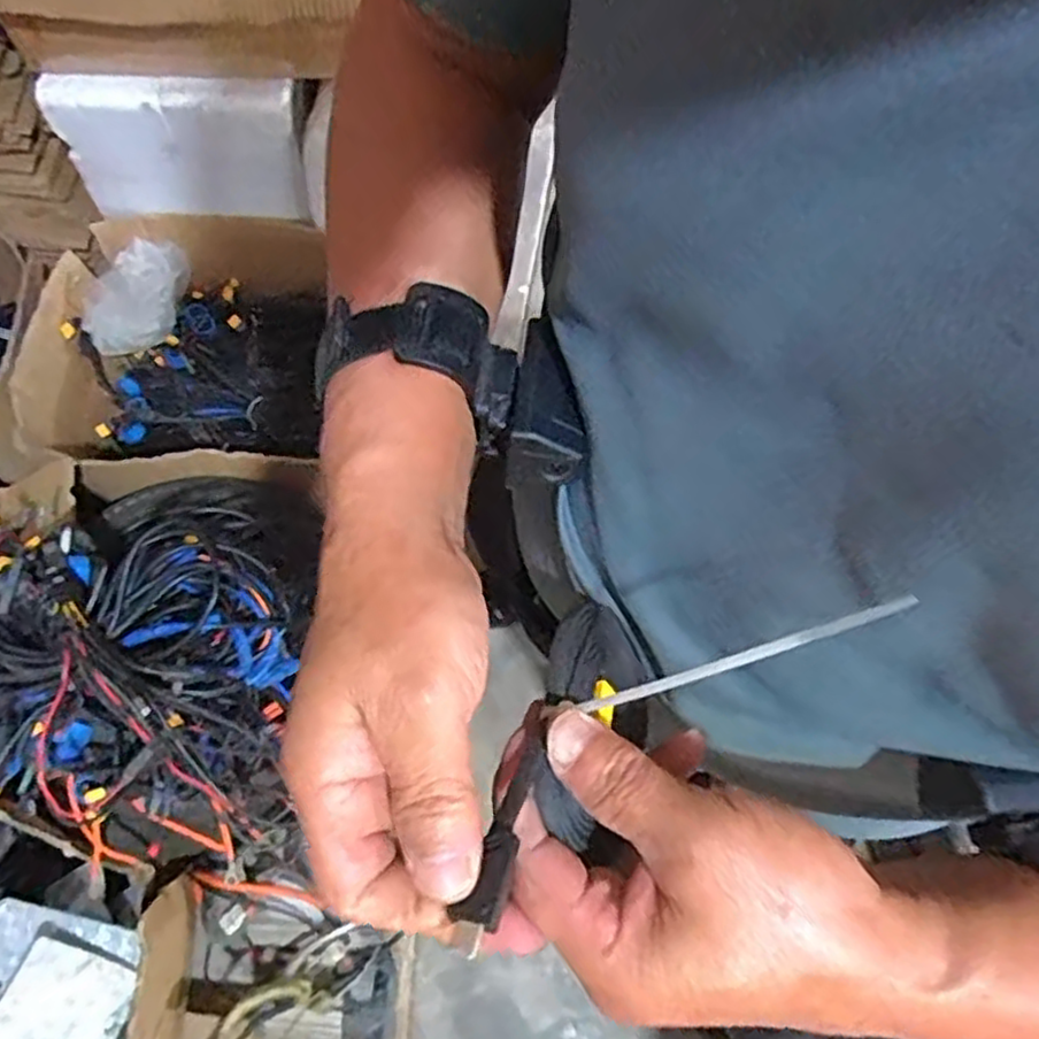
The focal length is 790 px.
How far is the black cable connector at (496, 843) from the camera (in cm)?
25.2
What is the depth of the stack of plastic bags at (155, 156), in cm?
94.0
